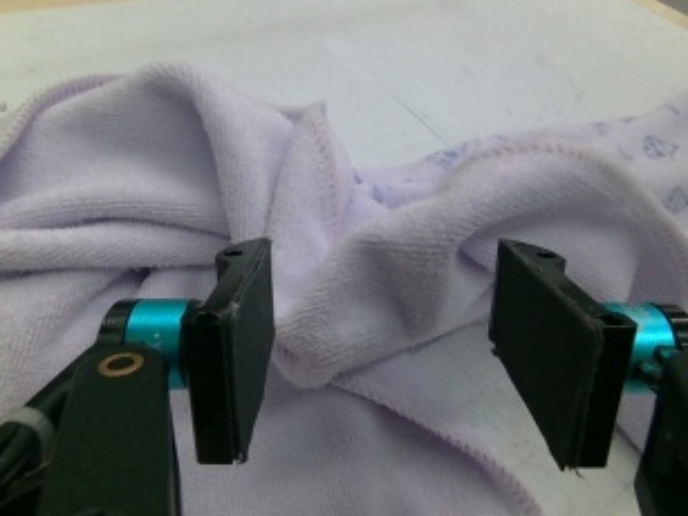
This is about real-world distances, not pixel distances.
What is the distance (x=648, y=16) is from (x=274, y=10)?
0.344m

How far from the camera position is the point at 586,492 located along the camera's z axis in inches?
5.98

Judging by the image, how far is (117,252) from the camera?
15.9 centimetres

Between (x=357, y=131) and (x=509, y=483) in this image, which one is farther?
(x=357, y=131)

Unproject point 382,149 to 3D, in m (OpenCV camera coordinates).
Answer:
(0.019, -0.055, 0.247)

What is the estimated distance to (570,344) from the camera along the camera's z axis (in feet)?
0.252

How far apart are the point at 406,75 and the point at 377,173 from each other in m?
0.112

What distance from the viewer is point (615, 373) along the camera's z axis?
7.2 centimetres

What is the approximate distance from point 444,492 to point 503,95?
0.241 meters

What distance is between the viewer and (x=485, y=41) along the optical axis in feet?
1.134

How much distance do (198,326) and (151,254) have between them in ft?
0.337

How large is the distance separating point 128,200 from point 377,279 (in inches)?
3.42

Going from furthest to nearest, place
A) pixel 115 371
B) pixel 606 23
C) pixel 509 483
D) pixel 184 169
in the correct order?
1. pixel 606 23
2. pixel 184 169
3. pixel 509 483
4. pixel 115 371

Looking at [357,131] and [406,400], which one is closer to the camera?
[406,400]

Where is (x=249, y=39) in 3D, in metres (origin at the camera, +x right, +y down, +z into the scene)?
(-0.058, -0.135, 0.296)

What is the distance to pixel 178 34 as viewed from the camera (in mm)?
286

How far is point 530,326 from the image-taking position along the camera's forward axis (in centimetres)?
8.9

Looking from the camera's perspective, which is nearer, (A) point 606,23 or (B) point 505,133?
(B) point 505,133

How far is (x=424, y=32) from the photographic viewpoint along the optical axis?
34.0cm

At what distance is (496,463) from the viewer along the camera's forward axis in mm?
151

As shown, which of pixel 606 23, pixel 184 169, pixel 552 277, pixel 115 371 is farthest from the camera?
pixel 606 23

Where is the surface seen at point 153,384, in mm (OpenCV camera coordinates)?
(-25, 17, 63)

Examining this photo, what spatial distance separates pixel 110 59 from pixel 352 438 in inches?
9.23
